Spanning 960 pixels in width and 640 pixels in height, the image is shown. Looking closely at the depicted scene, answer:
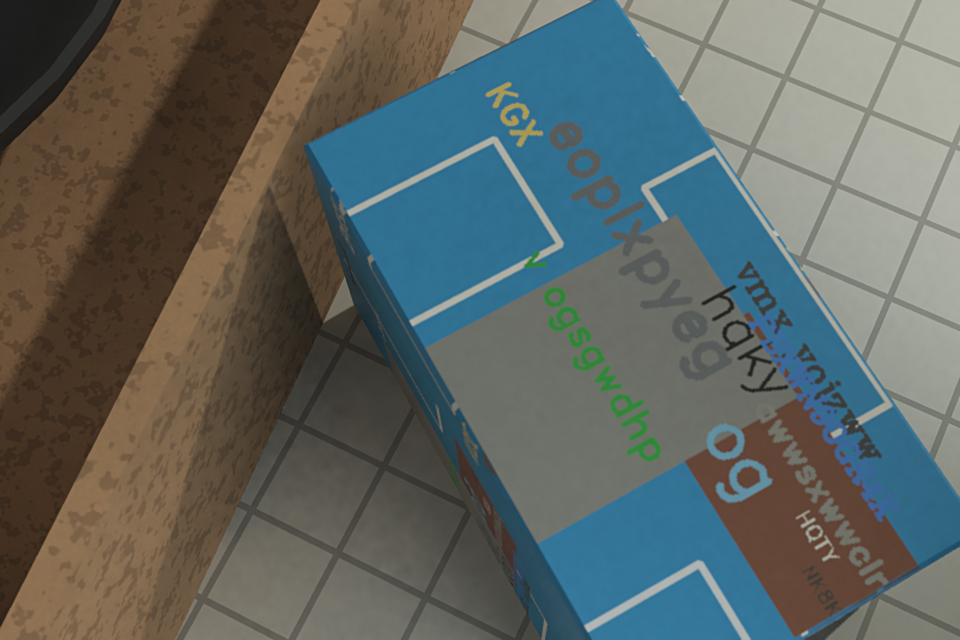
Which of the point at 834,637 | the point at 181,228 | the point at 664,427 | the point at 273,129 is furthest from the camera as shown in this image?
the point at 181,228

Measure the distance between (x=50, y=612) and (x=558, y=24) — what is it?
13.3 centimetres

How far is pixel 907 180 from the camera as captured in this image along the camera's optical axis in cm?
32.4

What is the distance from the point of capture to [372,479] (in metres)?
0.30

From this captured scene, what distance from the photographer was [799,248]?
31.8cm

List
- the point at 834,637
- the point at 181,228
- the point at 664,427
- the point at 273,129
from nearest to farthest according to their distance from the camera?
the point at 664,427 < the point at 273,129 < the point at 834,637 < the point at 181,228

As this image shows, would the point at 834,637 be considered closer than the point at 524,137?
No

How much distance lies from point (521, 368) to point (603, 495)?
0.03 metres

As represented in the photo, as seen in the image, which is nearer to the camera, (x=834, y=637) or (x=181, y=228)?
(x=834, y=637)

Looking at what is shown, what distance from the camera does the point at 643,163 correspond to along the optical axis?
237 millimetres

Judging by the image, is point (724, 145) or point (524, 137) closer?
point (524, 137)

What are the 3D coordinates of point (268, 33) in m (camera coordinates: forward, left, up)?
(0.338, 0.052, 0.071)

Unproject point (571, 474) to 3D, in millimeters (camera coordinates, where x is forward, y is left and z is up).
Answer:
(219, -15, -25)

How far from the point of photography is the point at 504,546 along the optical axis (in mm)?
262

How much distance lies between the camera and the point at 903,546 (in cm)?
21.4

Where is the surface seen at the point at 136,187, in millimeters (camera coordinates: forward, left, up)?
(325, 81, 31)

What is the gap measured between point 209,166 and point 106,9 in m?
0.05

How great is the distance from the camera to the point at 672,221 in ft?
0.77

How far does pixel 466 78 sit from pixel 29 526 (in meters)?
0.14

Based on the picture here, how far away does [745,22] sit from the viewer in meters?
0.34

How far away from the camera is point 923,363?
1.011 feet

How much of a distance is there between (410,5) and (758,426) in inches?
4.92

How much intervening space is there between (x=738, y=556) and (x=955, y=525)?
0.113 feet
